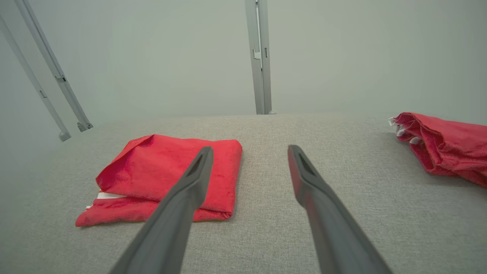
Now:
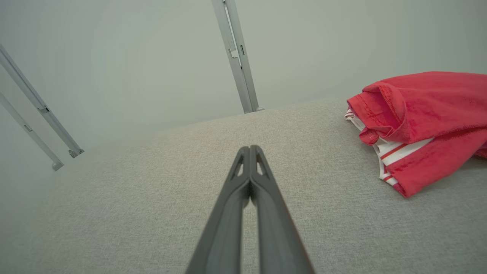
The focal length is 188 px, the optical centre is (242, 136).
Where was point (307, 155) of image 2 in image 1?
[323, 164]
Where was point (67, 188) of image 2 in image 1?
[78, 158]
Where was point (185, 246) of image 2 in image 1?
[196, 230]
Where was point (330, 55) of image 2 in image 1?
[350, 71]
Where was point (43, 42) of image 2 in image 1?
[73, 13]
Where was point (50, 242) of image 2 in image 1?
[57, 207]
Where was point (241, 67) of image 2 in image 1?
[261, 69]
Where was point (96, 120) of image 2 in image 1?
[110, 98]
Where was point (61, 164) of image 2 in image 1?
[69, 135]
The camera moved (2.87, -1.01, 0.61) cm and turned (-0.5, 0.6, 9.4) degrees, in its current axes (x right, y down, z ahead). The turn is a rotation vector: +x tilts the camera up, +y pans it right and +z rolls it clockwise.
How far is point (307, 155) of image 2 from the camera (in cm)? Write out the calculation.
Same point in image 1: (323, 164)
Lens distortion: small
Without the rotation = (323, 164) rotated by (0.5, -0.6, -9.4) degrees = (324, 149)
Shift in x = 324 − 307 = 17 px
Pixels from centre = 324 − 242 = 82 px
Depth = (focal length × move right − pixels from centre × move ahead) / shift = (188 × 2.87 − 82 × 0.61) / 17 = (539.56 − 50.02) / 17 = 489.54 / 17 = 28.8 cm
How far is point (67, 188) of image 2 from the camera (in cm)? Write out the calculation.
Same point in image 1: (78, 158)
Lens distortion: too large to triangulate
Depth by eye ≈ 40.3 cm
